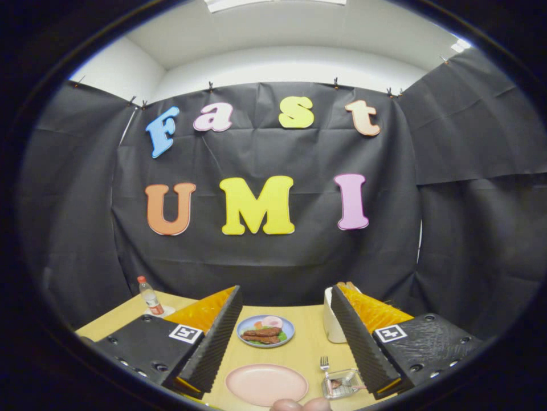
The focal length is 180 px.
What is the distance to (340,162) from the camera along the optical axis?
2.848 feet

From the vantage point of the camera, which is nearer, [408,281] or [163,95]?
[408,281]

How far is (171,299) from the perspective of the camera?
675 mm

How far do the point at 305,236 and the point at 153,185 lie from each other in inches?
34.01

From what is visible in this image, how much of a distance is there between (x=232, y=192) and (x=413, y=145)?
1062 mm

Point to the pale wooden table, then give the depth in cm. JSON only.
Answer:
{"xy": [310, 342], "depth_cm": 42.9}

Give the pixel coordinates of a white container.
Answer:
(334,322)

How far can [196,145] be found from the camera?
0.873 metres

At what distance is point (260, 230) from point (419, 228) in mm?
853

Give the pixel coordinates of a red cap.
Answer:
[141,279]

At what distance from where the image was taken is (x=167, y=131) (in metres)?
0.867

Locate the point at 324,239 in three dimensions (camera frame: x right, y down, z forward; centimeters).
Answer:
(23.6, 18.2, 82.1)

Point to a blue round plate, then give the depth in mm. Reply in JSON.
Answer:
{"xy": [266, 331], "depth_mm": 478}

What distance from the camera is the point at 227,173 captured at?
0.866m

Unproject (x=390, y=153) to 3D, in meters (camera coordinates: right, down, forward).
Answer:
(0.636, -0.337, 0.830)

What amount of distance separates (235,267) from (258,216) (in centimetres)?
30.3

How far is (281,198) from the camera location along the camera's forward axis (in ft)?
2.808

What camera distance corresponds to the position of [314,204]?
0.851 metres

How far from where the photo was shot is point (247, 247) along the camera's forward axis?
83.3 centimetres
